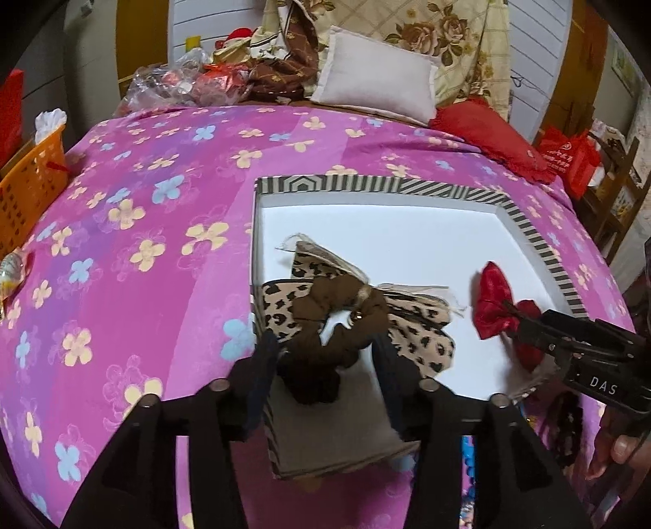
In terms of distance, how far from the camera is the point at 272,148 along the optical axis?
0.289 metres

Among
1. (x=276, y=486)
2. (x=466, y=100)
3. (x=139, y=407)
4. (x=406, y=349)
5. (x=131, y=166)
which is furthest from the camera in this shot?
(x=466, y=100)

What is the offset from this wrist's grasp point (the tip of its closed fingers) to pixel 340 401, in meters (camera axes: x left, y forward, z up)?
(-0.009, 0.006, -0.042)

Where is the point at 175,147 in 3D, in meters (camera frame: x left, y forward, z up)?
(0.246, 0.318, 0.206)

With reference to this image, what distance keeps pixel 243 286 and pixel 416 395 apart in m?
0.146

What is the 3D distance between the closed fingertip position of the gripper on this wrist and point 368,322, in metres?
0.027

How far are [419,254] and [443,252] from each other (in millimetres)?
30

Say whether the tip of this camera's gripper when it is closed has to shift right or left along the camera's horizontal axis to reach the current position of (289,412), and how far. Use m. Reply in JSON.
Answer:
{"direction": "left", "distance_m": 0.021}

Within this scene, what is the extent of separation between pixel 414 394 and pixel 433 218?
0.231m

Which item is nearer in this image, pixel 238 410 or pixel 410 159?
pixel 238 410

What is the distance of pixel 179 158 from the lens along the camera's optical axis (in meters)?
0.296

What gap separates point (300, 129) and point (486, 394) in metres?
0.447

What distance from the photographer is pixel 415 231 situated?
0.241 m

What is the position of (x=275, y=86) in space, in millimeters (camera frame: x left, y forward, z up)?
(148, 577, 550)

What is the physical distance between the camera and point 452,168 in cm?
37.7

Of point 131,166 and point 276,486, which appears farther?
point 131,166

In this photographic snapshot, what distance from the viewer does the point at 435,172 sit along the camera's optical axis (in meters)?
0.349

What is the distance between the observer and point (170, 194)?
0.230 metres

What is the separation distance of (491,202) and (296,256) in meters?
0.282

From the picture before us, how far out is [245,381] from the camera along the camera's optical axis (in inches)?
3.14

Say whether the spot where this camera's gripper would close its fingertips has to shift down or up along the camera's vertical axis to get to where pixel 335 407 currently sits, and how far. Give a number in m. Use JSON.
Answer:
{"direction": "down", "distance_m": 0.045}

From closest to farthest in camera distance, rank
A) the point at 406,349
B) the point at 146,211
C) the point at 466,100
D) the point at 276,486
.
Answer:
the point at 276,486 → the point at 406,349 → the point at 146,211 → the point at 466,100

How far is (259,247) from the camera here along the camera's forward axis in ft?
0.647

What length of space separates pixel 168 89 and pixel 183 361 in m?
0.853

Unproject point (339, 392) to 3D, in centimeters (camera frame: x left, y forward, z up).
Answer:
(-0.8, 14.0, -7.3)

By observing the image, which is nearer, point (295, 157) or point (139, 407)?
point (139, 407)

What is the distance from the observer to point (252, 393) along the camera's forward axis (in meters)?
0.075
